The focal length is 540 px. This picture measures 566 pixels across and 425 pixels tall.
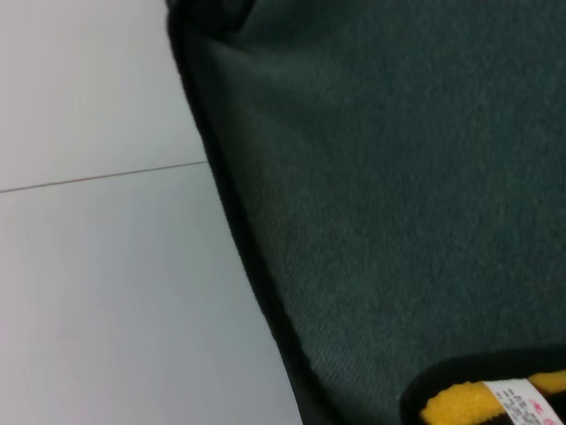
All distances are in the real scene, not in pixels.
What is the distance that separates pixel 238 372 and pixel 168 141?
0.216 m

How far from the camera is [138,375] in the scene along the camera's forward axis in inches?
15.49

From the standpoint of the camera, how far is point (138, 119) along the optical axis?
497 millimetres

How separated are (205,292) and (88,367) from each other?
0.326 feet

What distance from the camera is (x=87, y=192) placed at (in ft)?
1.505

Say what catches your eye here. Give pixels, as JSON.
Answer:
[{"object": "towel", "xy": [398, 177]}]

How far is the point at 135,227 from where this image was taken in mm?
449

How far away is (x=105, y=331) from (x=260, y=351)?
117mm

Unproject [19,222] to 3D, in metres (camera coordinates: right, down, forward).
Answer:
(-0.208, 0.006, 0.439)

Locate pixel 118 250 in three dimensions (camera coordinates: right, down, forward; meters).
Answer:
(-0.129, 0.029, 0.439)

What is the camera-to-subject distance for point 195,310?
0.422 metres

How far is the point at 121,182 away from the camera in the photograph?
0.467 m

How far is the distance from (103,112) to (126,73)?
0.157 feet

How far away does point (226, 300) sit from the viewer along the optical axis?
42.9 cm

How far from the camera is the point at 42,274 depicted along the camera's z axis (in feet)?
1.387
